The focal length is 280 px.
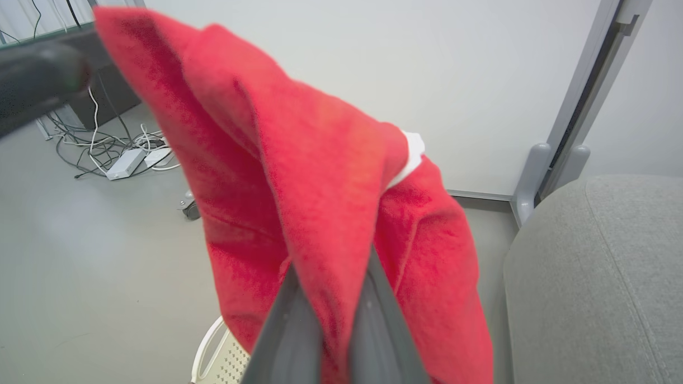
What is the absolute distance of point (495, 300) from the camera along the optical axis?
59.9 cm

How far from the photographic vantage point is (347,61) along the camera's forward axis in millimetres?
617

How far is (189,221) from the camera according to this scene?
856mm

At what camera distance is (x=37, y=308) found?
65.3cm

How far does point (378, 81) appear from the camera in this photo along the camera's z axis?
2.062ft

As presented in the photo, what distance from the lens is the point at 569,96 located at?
1.785ft

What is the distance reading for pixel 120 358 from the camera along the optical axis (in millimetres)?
553

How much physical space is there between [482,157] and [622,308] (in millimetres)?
491

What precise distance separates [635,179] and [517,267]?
200 millimetres

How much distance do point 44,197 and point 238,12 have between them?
1.161 m

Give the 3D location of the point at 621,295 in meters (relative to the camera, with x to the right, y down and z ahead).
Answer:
(0.267, 0.099, 0.249)

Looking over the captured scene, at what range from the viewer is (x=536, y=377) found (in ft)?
1.039

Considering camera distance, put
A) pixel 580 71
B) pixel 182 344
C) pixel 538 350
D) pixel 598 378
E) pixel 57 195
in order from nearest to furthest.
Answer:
pixel 598 378 → pixel 538 350 → pixel 580 71 → pixel 182 344 → pixel 57 195

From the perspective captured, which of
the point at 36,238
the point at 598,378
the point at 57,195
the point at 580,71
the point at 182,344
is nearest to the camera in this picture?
the point at 598,378

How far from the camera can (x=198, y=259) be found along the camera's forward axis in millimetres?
740

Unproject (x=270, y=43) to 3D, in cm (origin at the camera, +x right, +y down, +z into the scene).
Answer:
(-16.7, -34.9, 63.3)

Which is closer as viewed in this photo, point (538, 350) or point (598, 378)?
point (598, 378)

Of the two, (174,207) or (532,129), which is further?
(174,207)

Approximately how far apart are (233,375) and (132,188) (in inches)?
35.56

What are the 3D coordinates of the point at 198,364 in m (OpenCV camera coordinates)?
(-0.211, 0.255, 0.391)

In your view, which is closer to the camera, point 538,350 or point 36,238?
point 538,350

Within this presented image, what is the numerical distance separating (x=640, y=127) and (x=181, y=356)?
3.509ft

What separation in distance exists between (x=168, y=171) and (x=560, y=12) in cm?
128.8
